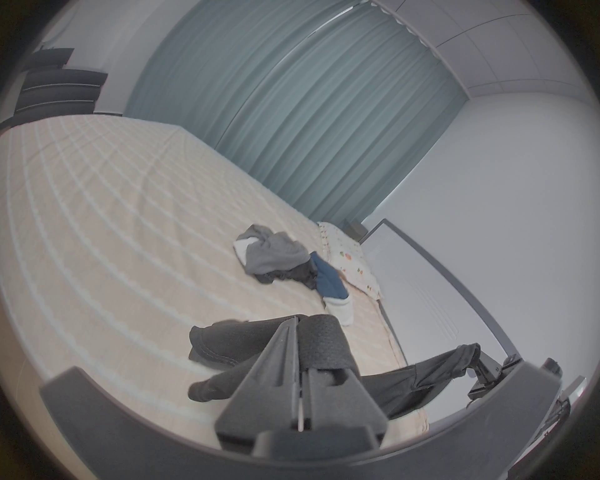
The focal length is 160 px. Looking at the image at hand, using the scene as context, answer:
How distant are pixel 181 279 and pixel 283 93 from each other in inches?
66.25

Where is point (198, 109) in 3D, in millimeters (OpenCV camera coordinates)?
(-1016, -1312, 1194)

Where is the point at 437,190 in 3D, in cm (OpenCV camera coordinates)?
(109.9, -39.3, 101.9)

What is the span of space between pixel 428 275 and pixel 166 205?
1.210 metres

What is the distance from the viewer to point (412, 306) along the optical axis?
28.58 inches

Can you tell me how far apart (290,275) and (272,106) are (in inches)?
60.63

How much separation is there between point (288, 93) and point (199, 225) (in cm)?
150.1

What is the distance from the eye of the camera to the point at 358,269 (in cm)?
91.4

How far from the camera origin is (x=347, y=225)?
5.689ft

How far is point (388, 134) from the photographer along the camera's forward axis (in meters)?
1.324

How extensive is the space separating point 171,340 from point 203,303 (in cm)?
10.3

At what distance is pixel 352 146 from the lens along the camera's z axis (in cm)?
139.7

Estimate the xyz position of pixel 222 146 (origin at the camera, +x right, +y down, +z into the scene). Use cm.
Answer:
(-76.8, -92.6, 138.6)

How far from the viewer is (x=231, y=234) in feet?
1.723

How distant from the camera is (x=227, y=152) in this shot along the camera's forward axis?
1413 mm

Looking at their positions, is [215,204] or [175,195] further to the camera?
[215,204]

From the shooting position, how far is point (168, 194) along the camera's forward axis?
432 mm

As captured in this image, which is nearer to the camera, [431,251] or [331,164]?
[431,251]

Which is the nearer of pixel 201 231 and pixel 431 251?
pixel 201 231

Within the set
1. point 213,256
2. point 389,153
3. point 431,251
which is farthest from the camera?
point 389,153

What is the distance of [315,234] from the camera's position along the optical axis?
1165mm

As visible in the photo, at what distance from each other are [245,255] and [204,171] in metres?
0.589

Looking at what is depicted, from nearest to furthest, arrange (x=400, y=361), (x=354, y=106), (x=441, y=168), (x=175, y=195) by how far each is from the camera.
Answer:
(x=175, y=195), (x=400, y=361), (x=441, y=168), (x=354, y=106)
